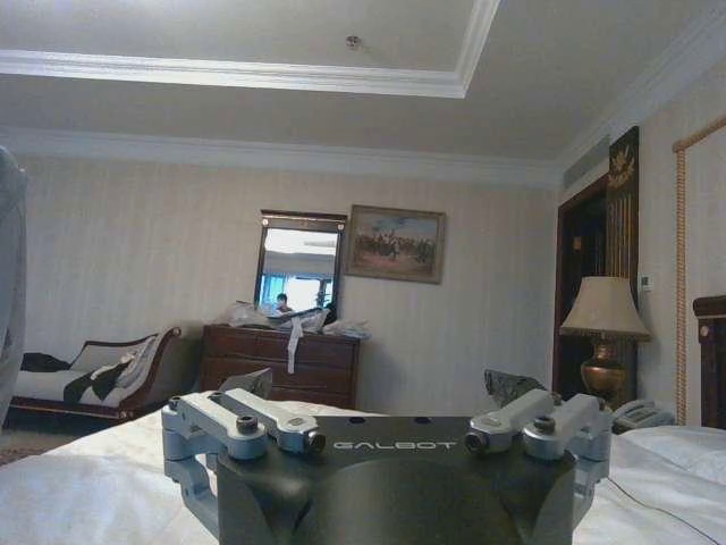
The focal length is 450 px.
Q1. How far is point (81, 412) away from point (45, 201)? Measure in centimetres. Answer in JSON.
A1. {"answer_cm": 216.8}

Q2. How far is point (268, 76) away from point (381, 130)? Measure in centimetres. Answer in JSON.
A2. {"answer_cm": 98.1}

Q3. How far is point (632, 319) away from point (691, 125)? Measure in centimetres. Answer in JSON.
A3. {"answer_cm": 99.3}

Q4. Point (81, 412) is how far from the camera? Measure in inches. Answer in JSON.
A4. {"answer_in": 119.0}

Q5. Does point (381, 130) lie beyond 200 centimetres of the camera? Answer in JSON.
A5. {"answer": true}

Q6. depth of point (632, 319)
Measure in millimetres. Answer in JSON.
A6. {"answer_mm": 2250}

